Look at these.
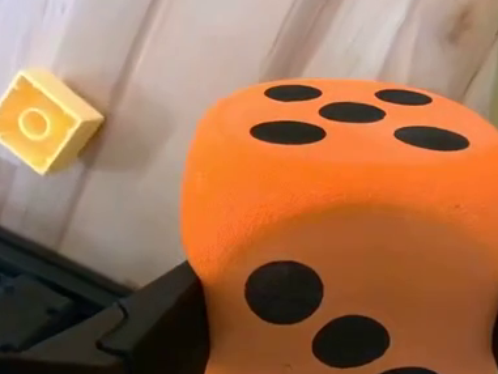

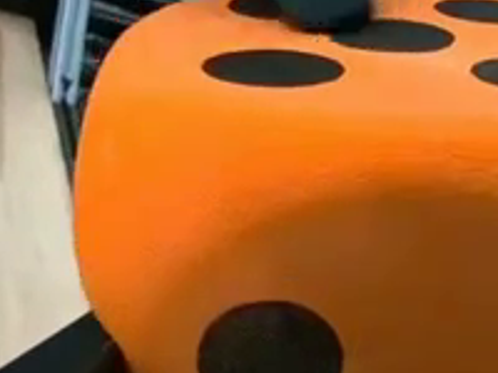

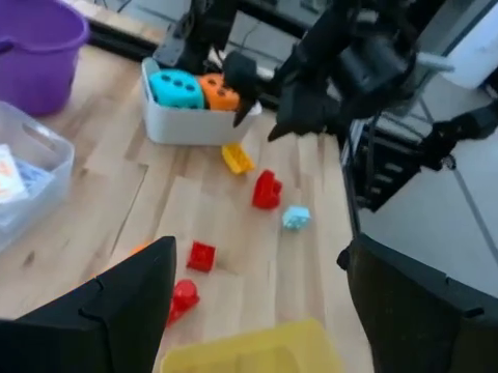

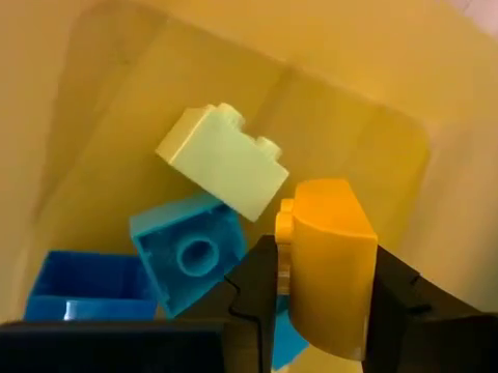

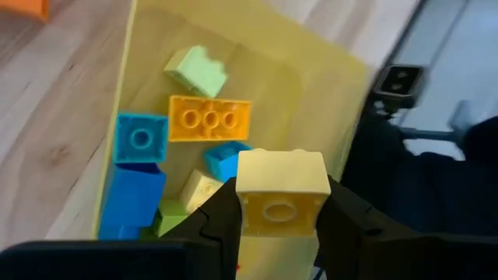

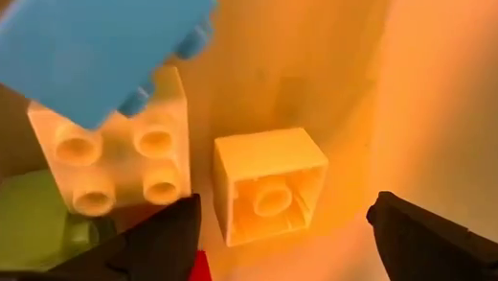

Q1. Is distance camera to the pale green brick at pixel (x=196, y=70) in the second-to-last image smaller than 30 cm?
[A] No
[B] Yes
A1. B

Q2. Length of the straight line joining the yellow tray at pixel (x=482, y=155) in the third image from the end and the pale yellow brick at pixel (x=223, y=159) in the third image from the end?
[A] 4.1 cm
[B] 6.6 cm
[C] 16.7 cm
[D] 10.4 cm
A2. C

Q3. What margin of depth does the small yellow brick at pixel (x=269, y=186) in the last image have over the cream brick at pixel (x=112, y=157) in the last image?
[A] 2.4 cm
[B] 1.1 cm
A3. A

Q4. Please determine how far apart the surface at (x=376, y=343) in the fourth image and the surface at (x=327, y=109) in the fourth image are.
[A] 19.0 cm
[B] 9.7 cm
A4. B

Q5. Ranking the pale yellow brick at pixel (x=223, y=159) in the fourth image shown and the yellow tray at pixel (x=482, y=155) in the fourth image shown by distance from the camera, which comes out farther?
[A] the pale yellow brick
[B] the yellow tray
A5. B

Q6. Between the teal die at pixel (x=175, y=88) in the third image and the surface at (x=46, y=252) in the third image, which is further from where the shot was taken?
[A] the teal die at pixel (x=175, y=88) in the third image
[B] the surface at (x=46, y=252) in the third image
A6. A

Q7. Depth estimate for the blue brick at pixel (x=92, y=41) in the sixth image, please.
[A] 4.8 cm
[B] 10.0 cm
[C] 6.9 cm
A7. A

